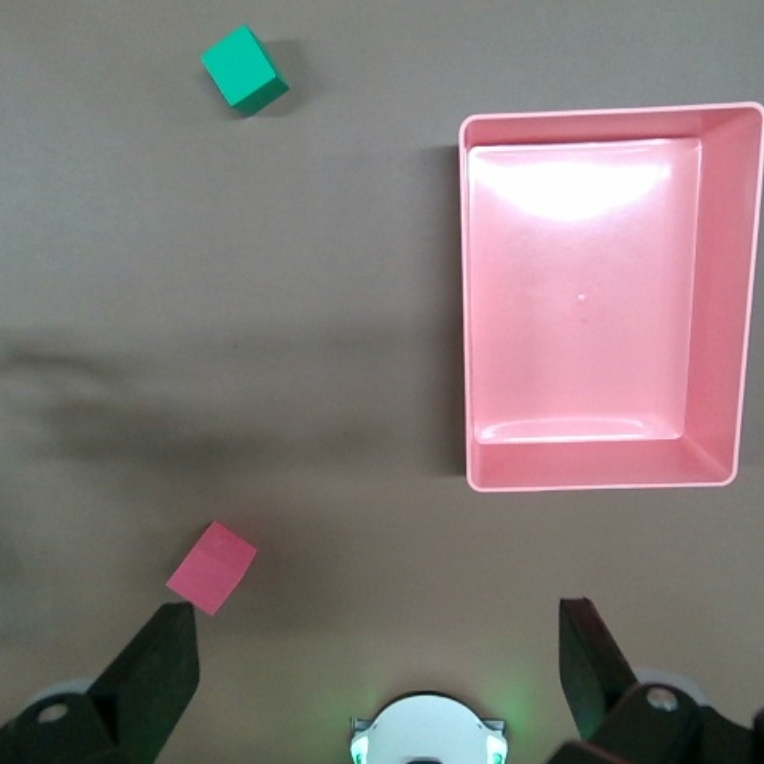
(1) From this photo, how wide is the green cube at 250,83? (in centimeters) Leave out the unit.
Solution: 5.1
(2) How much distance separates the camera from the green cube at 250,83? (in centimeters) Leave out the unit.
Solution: 52.8
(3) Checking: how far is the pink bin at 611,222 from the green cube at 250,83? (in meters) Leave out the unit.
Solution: 0.353
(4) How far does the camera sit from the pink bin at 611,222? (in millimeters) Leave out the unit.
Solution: 593
